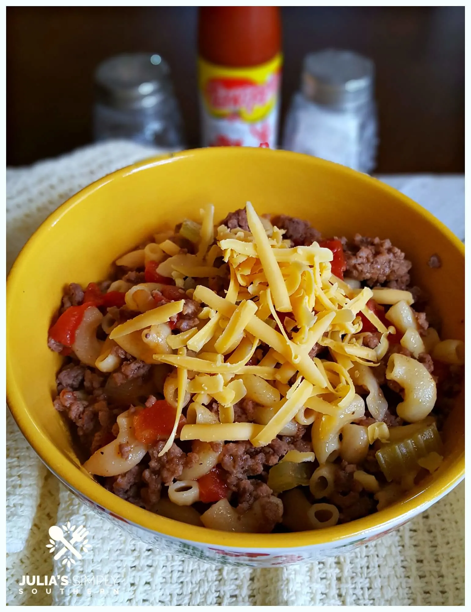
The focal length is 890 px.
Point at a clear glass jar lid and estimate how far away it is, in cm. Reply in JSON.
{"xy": [133, 81], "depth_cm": 48.3}
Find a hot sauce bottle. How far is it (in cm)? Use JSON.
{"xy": [240, 74], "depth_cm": 45.5}
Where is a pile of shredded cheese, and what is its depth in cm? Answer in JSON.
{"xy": [259, 325], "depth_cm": 30.3}
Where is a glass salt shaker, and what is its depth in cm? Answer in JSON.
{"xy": [334, 110], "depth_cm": 48.7}
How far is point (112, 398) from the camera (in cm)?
32.0
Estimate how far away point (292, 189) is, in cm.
36.4
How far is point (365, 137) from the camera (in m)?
0.516
